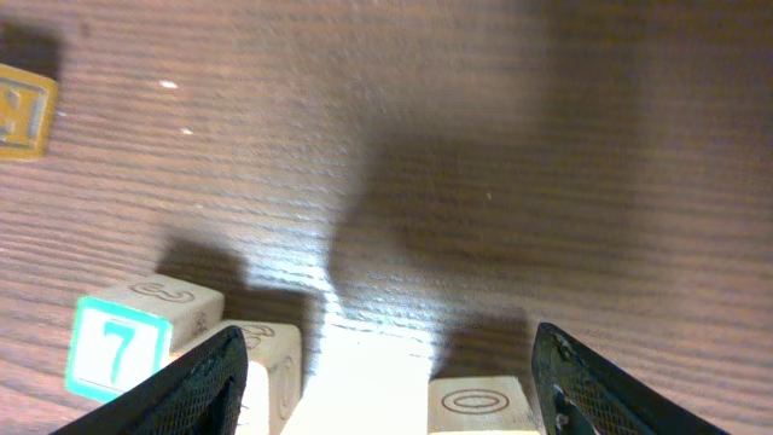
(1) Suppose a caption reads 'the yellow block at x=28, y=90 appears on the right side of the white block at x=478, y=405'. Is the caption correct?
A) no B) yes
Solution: A
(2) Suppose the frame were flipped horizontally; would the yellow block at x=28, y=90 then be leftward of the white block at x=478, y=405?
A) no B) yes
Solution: A
